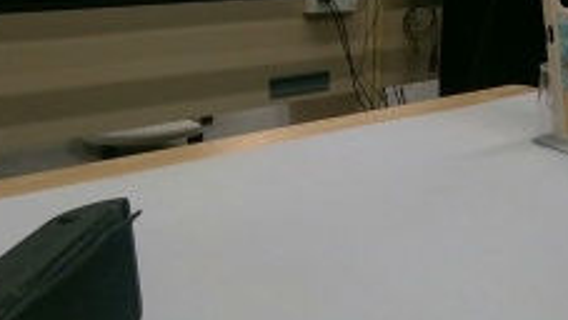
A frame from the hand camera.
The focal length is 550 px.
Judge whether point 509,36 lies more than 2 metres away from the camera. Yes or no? No
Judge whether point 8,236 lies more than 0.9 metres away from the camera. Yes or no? No
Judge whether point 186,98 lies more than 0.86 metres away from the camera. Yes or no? Yes
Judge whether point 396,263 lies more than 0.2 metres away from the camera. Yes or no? Yes
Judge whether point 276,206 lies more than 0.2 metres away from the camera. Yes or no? Yes
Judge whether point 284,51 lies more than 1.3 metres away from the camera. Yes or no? Yes
